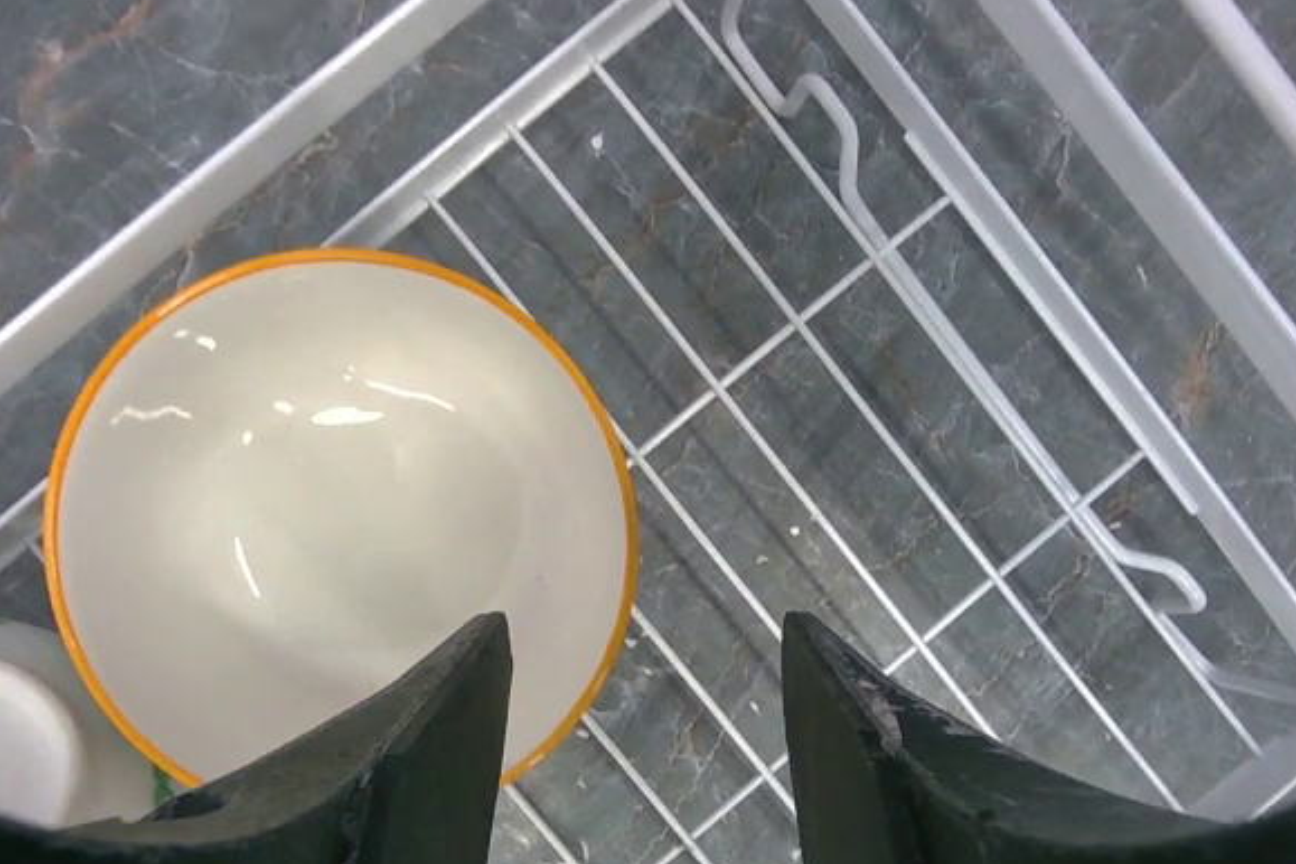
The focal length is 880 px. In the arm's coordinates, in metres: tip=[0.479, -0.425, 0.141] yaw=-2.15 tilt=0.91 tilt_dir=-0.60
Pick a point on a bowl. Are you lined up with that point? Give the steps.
Bowl: at (336, 453)
Spot straight below the gripper: (640, 620)
Error right in the picture: about -0.061 m
Error up in the picture: about 0.033 m
Picture right, in the arm's axes = (cos(yaw), sin(yaw)) = (cos(-2.15), sin(-2.15)) = (-0.547, -0.837)
Picture up, in the arm's axes = (-sin(yaw), cos(yaw)) = (0.837, -0.547)
Move = error right * picture right + error up * picture up = -0.061 * (-0.547, -0.837) + 0.033 * (0.837, -0.547) = (0.061, 0.033) m
Goal = tip + move = (0.479, -0.425) + (0.061, 0.033) = (0.540, -0.392) m
Distance to move = sqrt(0.061^2 + 0.033^2) = 0.069 m
Lined up (within 0.02 m)? 0.069 >= 0.02, so no
